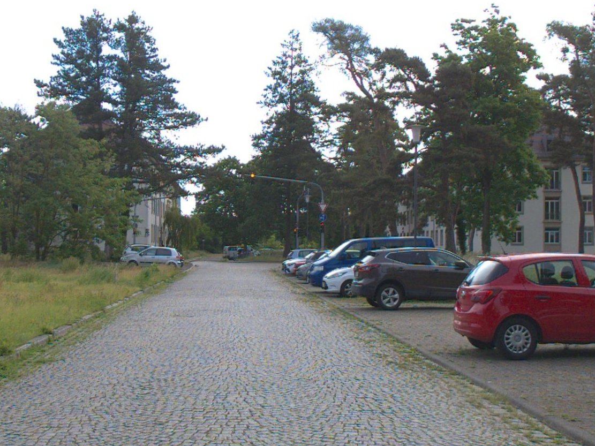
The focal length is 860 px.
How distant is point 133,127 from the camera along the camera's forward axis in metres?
69.6

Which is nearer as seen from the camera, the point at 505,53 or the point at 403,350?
the point at 403,350

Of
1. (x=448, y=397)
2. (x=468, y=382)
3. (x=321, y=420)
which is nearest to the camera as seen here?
(x=321, y=420)

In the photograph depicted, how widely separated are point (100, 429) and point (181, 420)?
75 cm

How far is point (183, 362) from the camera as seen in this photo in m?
11.5

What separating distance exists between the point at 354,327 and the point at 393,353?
15.0 ft

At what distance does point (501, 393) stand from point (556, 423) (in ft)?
5.57

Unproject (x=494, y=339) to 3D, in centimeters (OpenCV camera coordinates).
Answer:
(284, 161, 1280)

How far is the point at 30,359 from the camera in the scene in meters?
12.7

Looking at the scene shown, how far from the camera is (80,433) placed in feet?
23.7

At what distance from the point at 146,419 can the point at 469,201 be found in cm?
7528

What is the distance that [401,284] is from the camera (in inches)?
918

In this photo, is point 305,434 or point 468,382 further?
point 468,382

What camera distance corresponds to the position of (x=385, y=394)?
30.6 ft

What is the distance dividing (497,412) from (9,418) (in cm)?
481

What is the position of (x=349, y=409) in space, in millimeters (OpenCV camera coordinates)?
(504, 1730, 8464)

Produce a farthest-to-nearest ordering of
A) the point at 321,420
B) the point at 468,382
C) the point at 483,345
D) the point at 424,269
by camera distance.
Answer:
the point at 424,269 > the point at 483,345 > the point at 468,382 > the point at 321,420

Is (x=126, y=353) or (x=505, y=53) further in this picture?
(x=505, y=53)

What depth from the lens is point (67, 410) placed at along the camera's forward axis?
27.8 ft

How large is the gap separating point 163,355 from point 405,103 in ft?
147

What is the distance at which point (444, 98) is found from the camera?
54.8 metres

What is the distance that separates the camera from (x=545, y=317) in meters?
12.6

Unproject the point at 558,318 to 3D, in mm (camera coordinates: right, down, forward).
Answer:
(3691, 1287, 12612)
